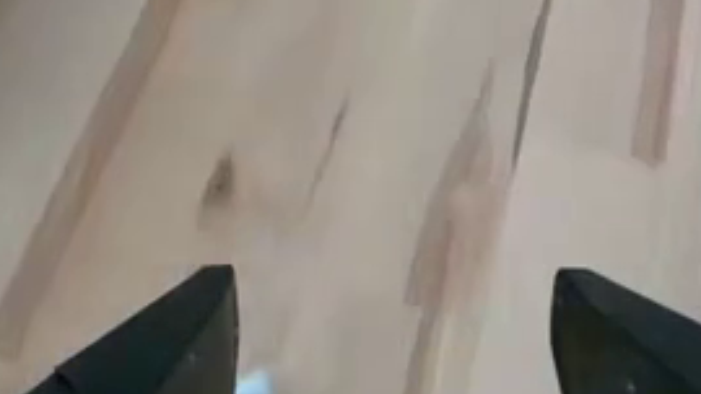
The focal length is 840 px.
Q: the depth at the spot at (497, 361) in centimetres?
A: 23.2 centimeters.
Q: i need the depth for the spot at (608, 92)
Measure in centimetres.
A: 26.9 centimeters.
Q: Find the real distance, not the image one, between the spot at (497, 361) and the spot at (94, 169). Measure in centimetres.
A: 13.0 centimeters.
Q: camera to the spot at (645, 117) distance pls
Measure in centimetres.
A: 26.6 centimeters.
Q: Checking: how far is the spot at (94, 169) from my camera right now in centimetres?
A: 25.3 centimeters.
Q: please estimate depth for the spot at (245, 138)
Measure in centimetres.
A: 25.9 centimeters.
Q: How far back from the lens is the spot at (437, 55) in centimetres?
A: 27.3 centimeters.
Q: Depth of the spot at (76, 125) from the viewer in centimetres?
A: 25.9 centimeters.
